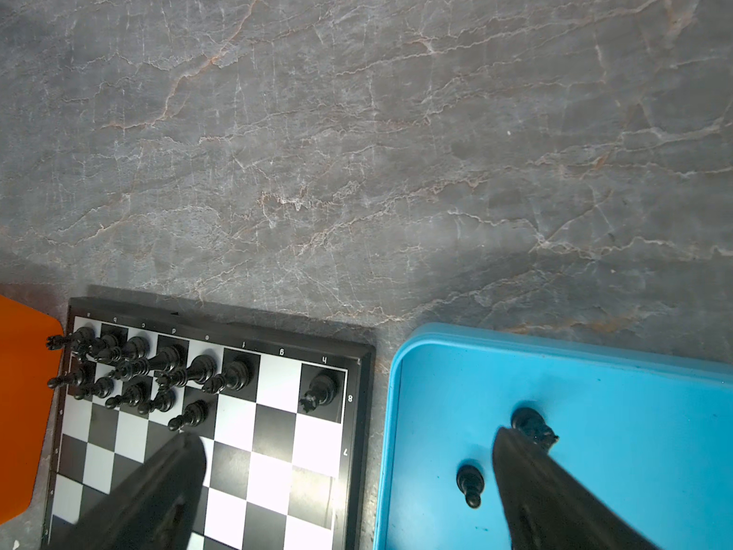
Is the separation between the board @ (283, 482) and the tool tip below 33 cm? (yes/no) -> Yes
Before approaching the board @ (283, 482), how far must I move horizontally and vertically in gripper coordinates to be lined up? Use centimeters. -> You'd move 4.0 cm left and 13.1 cm down.
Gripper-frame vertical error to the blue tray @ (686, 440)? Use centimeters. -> It's 6.2 cm down.
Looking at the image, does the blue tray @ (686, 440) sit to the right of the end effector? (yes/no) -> Yes
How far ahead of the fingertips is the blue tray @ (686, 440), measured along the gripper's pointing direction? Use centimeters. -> About 4.5 cm.
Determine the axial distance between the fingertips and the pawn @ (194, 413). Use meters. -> The pawn @ (194, 413): 0.100 m.
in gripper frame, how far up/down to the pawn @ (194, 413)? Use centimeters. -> It's 10.6 cm down.
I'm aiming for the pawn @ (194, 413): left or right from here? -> I'm going with left.
